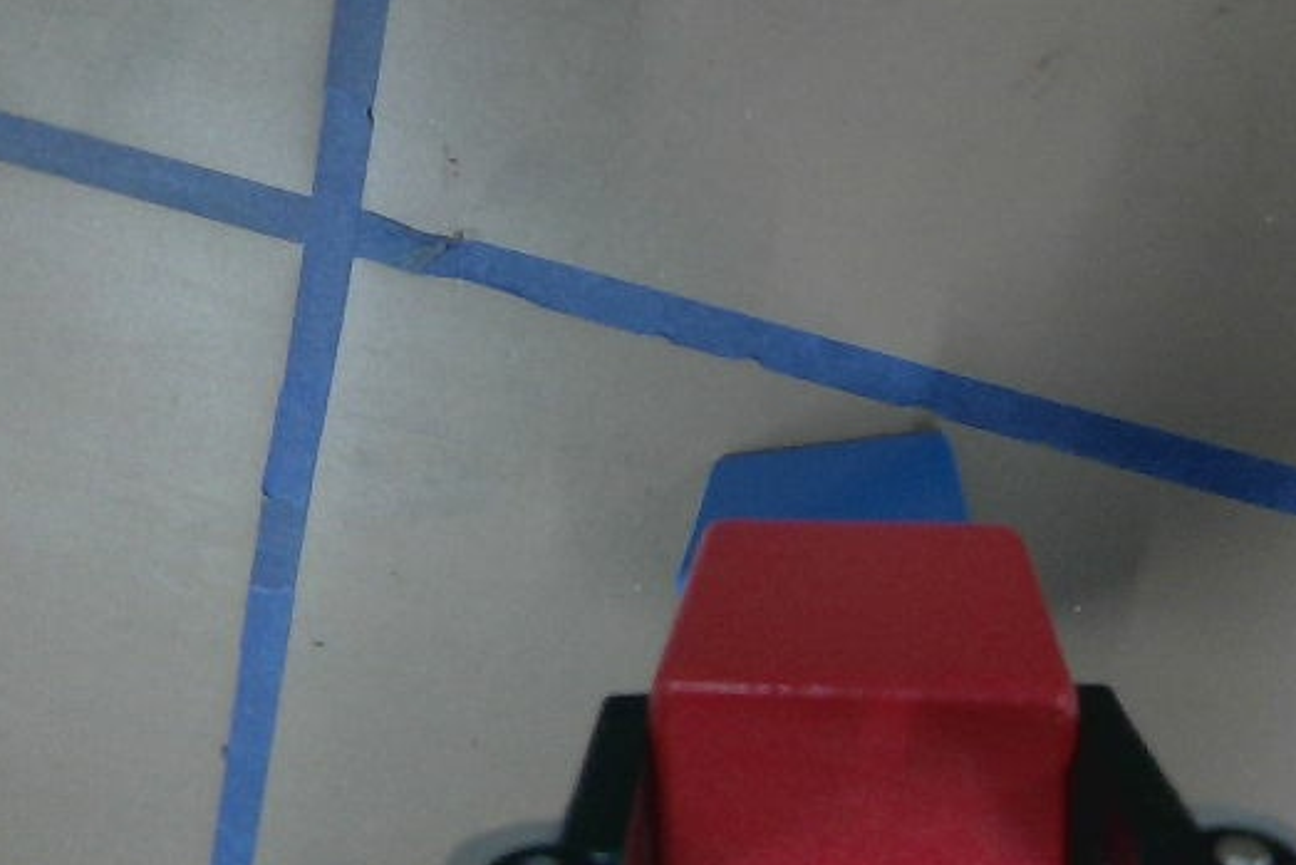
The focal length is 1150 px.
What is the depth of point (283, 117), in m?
0.221
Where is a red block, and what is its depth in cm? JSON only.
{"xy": [866, 697], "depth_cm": 13.9}
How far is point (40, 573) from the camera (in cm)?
25.5
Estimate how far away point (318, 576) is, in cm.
25.0
